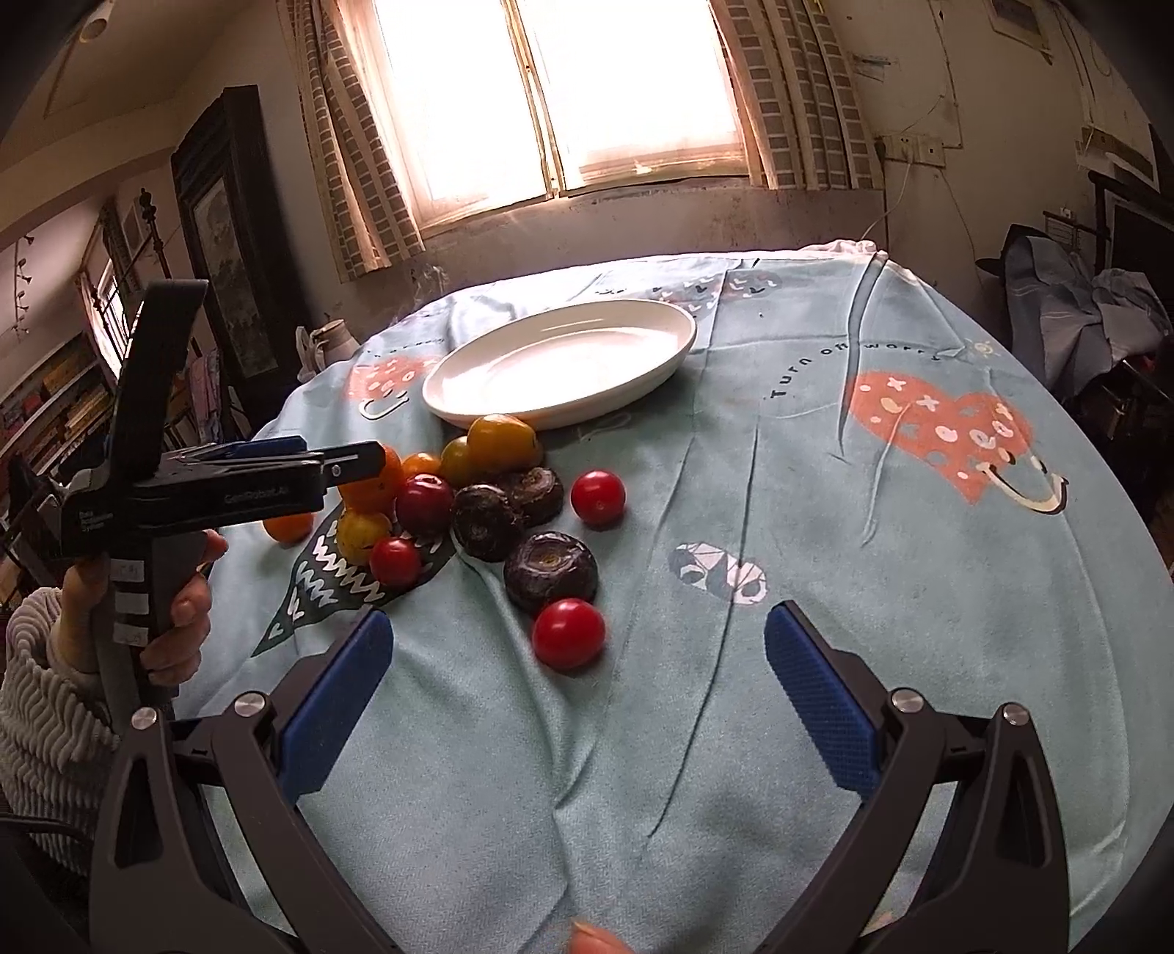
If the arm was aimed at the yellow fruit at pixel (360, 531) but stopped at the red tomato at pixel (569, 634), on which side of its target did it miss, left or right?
Right
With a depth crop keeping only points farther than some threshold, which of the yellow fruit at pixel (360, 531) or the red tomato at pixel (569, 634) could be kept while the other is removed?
The yellow fruit
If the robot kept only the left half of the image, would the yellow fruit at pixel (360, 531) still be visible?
Yes
